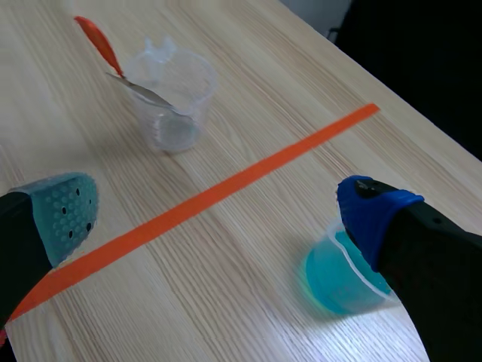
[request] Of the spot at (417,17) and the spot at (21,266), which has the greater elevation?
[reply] It's the spot at (21,266).
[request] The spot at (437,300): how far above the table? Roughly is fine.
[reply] It's 23 cm up.
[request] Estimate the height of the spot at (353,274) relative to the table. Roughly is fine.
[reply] It's 9 cm up.
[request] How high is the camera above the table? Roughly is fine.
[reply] It's 29 cm up.
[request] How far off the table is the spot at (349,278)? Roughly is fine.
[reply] Its height is 8 cm.
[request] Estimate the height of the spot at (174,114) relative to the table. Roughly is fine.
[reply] It's 8 cm up.
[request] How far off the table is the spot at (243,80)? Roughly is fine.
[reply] It's 0 cm up.
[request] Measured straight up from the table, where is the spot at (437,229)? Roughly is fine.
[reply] Its height is 24 cm.
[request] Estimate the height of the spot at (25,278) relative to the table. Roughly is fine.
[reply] It's 20 cm up.
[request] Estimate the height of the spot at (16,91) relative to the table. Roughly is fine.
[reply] Its height is 0 cm.
